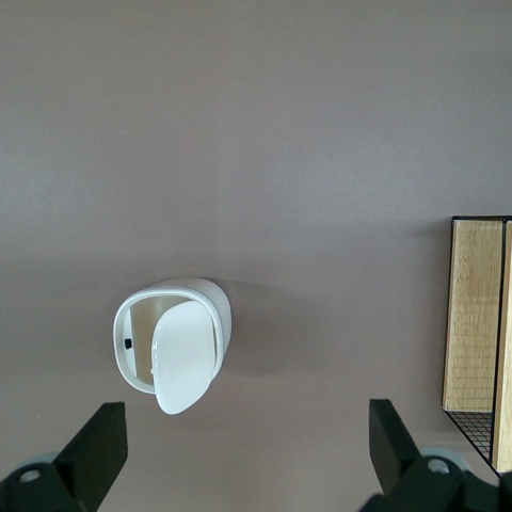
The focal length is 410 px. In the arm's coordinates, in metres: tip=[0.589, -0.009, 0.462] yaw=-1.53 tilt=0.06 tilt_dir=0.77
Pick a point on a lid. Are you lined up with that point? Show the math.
Lid: at (185, 362)
Spot straight below the gripper: (284, 264)
Offset right in the picture ≈ -0.102 m
Offset up in the picture ≈ -0.083 m
Picture right, in the arm's axes = (cos(yaw), sin(yaw)) = (cos(-1.53), sin(-1.53)) = (0.041, -0.999)
Picture up, in the arm's axes = (-sin(yaw), cos(yaw)) = (0.999, 0.041)
Move = offset right · picture right + offset up · picture up = -0.102 · (0.041, -0.999) + (-0.083) · (0.999, 0.041) = (-0.087, 0.098) m
Goal = tip + move = (0.589, -0.009) + (-0.087, 0.098) = (0.502, 0.089) m
Distance to move = √((-0.087)² + 0.098²) = 0.131 m
Lined up (within 0.02 m)? 0.131 ≥ 0.02, so no
